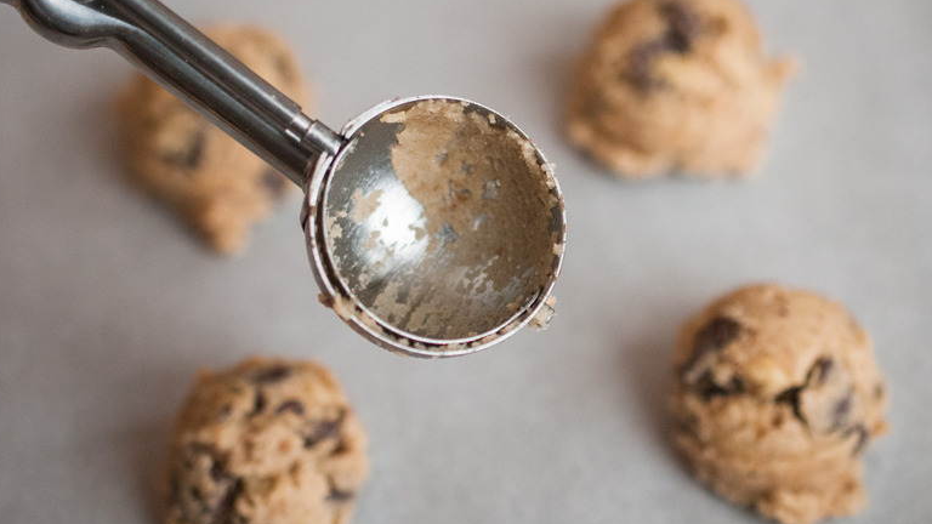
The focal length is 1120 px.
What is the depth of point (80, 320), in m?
0.22
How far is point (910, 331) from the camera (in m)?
0.23
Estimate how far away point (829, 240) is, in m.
0.23
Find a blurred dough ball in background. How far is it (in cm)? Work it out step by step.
Position in the image: (206, 149)
Endpoints: (187, 222), (248, 26)
Apparent size = sqrt((248 - 187)**2 + (222 - 26)**2) = 205 px
True size ~ 4.1 cm
Depth = focal length * true size / apparent size = 1120 * 4.1 / 205 = 22.4 cm
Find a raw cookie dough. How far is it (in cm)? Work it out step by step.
Position in the image: (778, 404)
Endpoints: (734, 292), (822, 518)
Apparent size = sqrt((822 - 734)**2 + (518 - 292)**2) = 243 px
True size ~ 4.3 cm
Depth = focal length * true size / apparent size = 1120 * 4.3 / 243 = 19.8 cm
